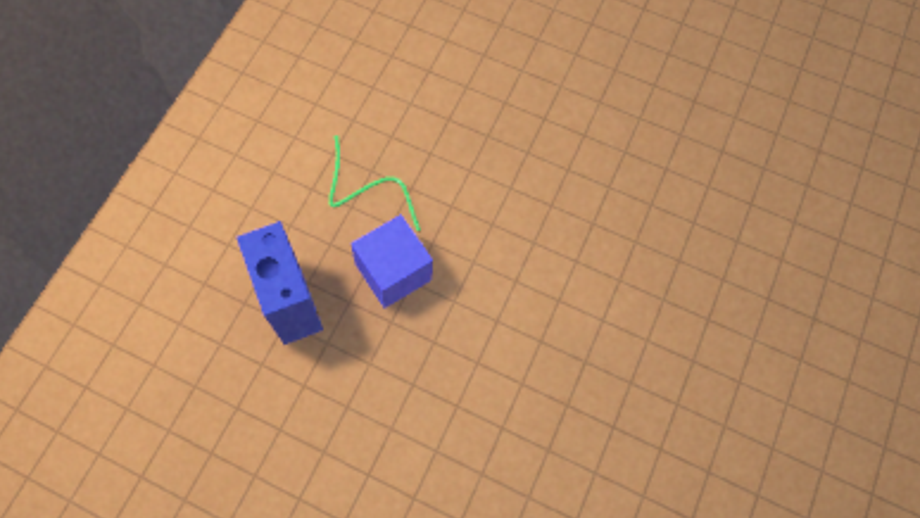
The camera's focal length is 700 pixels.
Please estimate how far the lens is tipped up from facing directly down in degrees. 22 deg
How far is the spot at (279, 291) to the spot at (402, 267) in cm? 9 centimetres
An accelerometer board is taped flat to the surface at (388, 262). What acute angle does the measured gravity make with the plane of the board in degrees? 90 deg
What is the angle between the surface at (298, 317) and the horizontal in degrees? 90 deg
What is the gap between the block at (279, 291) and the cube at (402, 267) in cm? 4 centimetres
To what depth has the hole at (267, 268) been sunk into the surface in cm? 1 centimetre
